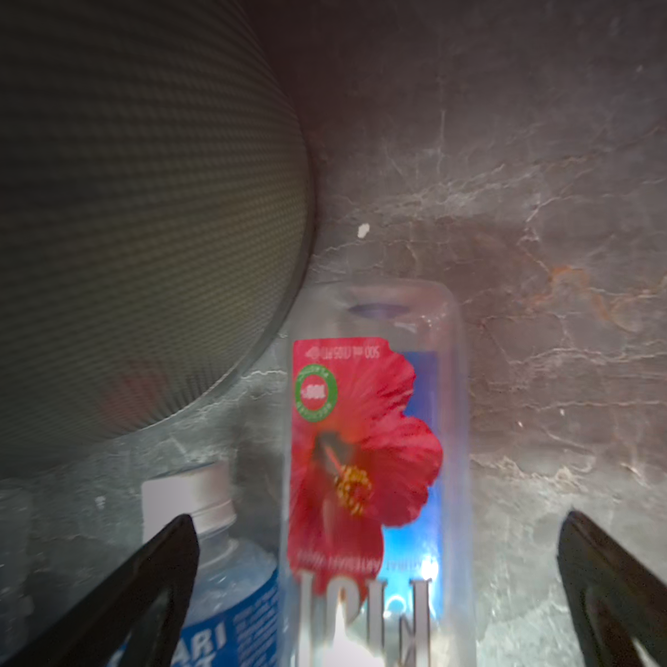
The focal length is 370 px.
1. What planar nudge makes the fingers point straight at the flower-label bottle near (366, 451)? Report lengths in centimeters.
Left by 0.3 centimetres; up by 1.0 centimetres.
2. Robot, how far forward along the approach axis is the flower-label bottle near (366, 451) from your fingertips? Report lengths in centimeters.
1.9 centimetres.
